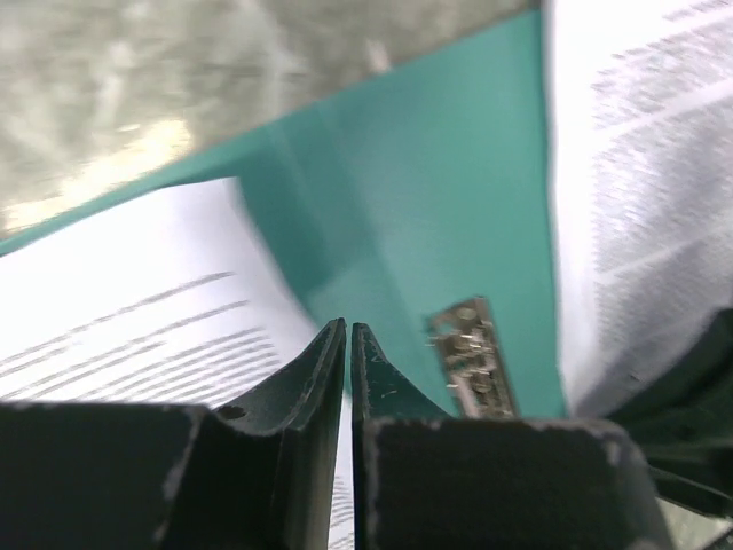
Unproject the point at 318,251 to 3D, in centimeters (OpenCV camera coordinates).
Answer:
(-1.9, -1.1, 18.3)

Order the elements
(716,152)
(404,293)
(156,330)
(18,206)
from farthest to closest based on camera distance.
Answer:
(716,152)
(404,293)
(156,330)
(18,206)

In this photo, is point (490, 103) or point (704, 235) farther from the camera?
point (704, 235)

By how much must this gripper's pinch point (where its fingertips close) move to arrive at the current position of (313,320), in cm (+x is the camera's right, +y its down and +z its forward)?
(-1.6, 0.0, 4.3)

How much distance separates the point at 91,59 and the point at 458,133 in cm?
13.3

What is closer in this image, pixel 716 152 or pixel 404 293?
pixel 404 293

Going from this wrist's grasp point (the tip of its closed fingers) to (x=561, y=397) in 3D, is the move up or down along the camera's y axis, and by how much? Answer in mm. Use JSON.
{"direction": "down", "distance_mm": 48}

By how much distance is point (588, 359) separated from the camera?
24.3cm

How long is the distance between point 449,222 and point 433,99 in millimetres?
51

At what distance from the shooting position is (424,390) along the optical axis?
22.0 centimetres

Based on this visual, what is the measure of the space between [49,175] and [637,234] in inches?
10.07

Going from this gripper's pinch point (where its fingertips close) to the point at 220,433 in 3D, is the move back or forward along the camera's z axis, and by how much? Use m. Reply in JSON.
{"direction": "back", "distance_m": 0.115}

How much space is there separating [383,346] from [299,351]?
38 millimetres

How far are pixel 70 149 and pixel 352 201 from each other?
0.10m

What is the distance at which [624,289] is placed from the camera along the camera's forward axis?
0.23m

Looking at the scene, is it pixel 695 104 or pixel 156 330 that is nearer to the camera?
pixel 156 330

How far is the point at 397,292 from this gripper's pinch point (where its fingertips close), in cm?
5.5

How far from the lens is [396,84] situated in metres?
0.17

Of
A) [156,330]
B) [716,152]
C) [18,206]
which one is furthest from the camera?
[716,152]

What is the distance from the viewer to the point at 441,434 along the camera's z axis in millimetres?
33

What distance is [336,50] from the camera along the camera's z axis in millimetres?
161

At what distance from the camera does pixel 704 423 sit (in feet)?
0.59

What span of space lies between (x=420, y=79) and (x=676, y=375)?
0.17 metres

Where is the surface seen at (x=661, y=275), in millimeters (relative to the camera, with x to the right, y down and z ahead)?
(160, -1, 239)

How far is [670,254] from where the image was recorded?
23.6 centimetres

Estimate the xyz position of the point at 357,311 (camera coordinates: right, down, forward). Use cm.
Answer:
(-0.3, 1.4, 19.7)

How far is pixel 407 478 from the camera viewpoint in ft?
0.10
